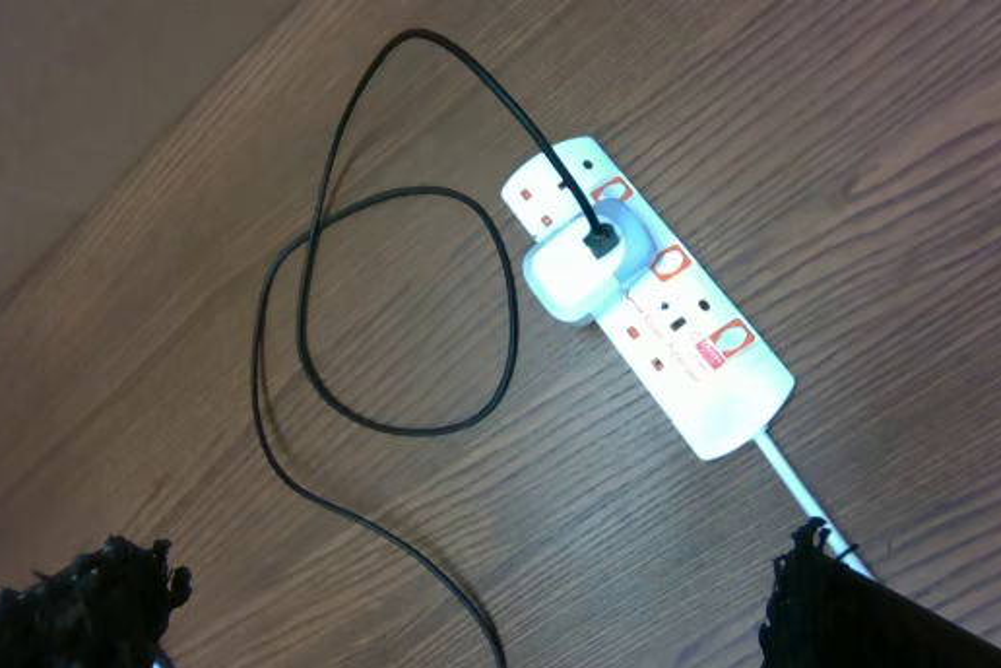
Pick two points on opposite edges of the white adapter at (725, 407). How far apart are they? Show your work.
Real size ~ 28.2 cm
Edge pixels: (522, 165), (845, 550)
Size in the image = sqrt((845 - 522)**2 + (550 - 165)**2) = 503 px
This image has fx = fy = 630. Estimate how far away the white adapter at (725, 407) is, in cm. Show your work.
Distance = focal length * real size / size in the image = 630 * 28.2 / 503 = 35.3 cm
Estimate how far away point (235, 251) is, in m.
0.50
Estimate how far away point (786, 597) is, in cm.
9.2
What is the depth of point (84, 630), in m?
0.07
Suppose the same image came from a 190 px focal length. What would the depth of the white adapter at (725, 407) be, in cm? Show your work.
Distance = focal length * real size / size in the image = 190 * 28.2 / 503 = 10.7 cm
